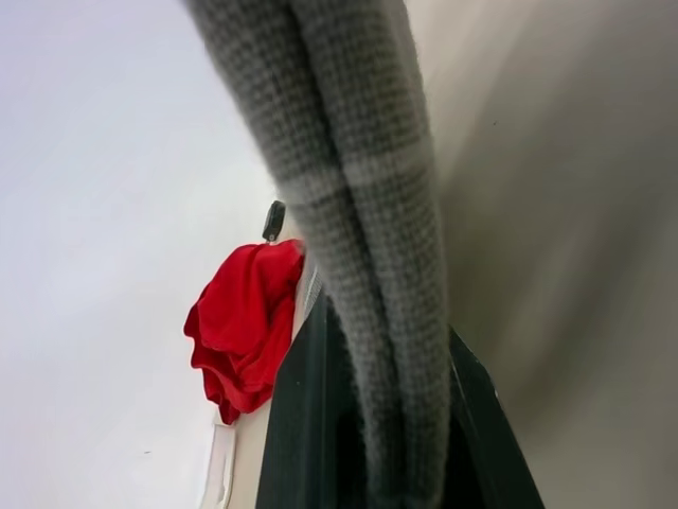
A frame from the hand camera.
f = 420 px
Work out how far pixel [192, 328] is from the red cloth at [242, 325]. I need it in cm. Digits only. 8.9
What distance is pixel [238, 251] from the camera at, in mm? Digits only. 425
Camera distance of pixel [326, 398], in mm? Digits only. 60
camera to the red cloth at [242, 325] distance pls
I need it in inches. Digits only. 15.2
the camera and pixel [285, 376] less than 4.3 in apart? yes
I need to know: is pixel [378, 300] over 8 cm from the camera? no
